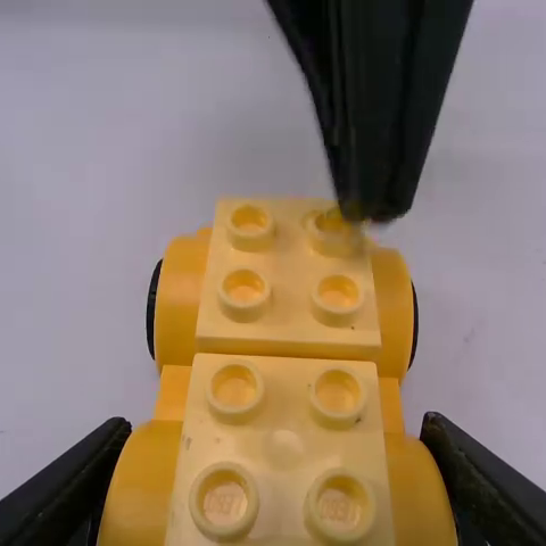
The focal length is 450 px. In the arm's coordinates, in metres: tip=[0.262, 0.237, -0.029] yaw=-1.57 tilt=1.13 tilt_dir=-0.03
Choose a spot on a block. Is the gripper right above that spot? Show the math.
Block: at (281, 465)
Spot straight below the gripper: (274, 441)
Gap right in the image ≈ -0.001 m
Gap up in the image ≈ -0.013 m
Image right, in the arm's axes = (cos(yaw), sin(yaw)) = (cos(-1.57), sin(-1.57)) = (0.001, -1.000)
Image up, in the arm's axes = (-sin(yaw), cos(yaw)) = (1.000, 0.001)
Move = gap right · image right + gap up · image up = -0.001 · (0.001, -1.000) + (-0.013) · (1.000, 0.001) = (-0.013, 0.001) m
Goal = tip + move = (0.262, 0.237) + (-0.013, 0.001) = (0.249, 0.238) m
Distance to move = √((-0.013)² + 0.001²) = 0.013 m
Lined up (within 0.02 m)? 0.013 < 0.02, so yes
